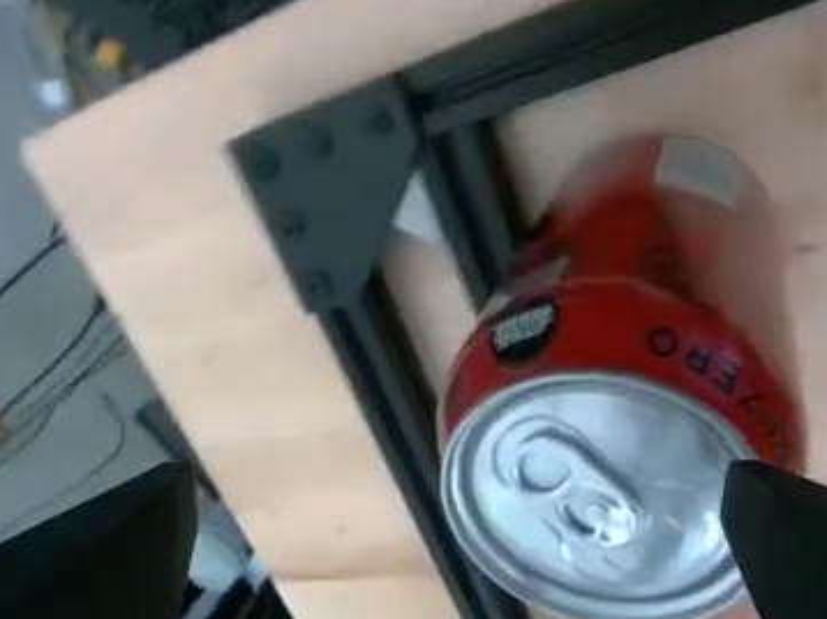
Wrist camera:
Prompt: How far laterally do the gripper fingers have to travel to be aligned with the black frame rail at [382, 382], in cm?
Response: Maybe 1.5 cm left.

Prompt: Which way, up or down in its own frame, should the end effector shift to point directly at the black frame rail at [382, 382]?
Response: It's down in the gripper's frame.

